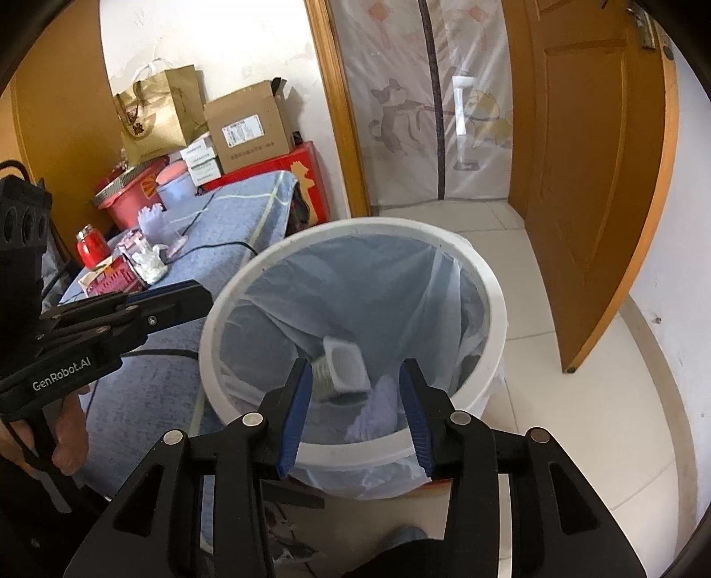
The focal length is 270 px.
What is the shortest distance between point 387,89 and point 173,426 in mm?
1308

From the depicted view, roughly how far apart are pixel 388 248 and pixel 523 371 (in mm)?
619

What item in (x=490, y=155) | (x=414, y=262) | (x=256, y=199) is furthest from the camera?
(x=490, y=155)

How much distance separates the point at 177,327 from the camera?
0.713ft

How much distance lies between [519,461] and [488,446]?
14 millimetres

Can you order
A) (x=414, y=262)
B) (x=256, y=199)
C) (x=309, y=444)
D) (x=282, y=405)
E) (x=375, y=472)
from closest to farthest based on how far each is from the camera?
(x=282, y=405), (x=309, y=444), (x=375, y=472), (x=414, y=262), (x=256, y=199)

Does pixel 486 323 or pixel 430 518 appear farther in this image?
pixel 430 518

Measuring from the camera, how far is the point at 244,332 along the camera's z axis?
0.25m

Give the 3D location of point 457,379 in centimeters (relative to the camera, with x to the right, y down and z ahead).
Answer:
(7.6, 5.8, 18.4)

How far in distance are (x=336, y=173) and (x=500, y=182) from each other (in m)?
0.90

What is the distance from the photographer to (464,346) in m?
0.21

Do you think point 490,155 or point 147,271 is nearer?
point 147,271

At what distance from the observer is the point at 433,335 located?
0.889 feet

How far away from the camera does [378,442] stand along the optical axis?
0.415 feet

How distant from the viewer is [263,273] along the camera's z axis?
27.3 cm

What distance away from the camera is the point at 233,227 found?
0.35m

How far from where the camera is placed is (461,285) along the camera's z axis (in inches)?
8.93

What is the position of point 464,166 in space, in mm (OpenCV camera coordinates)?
(561, -668, 1185)

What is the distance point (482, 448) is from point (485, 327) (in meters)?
0.12

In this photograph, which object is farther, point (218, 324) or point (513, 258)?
point (513, 258)

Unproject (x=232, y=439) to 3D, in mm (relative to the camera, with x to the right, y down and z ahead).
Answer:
(-35, 41, 66)

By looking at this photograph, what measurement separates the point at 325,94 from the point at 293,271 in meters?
0.83

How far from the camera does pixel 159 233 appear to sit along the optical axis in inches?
12.76
